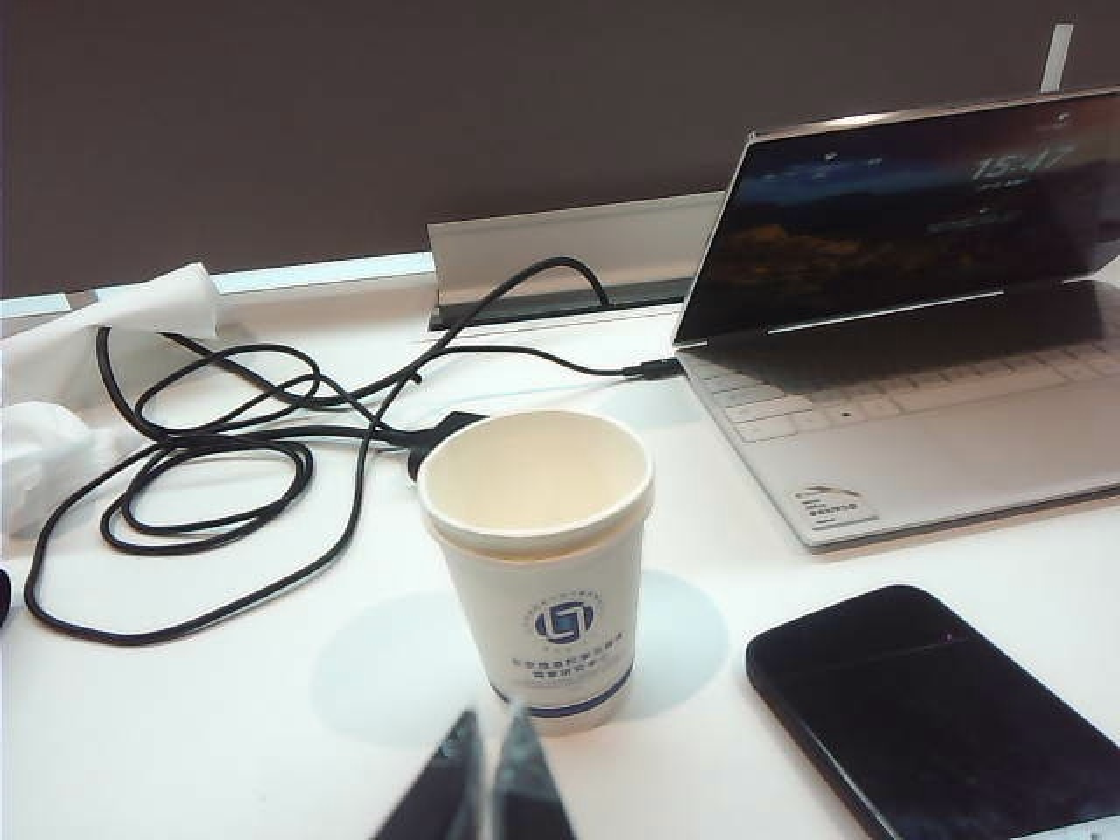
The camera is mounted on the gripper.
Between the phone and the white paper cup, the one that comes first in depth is the white paper cup.
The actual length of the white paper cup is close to 98 millimeters.
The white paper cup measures 63 millimeters across.
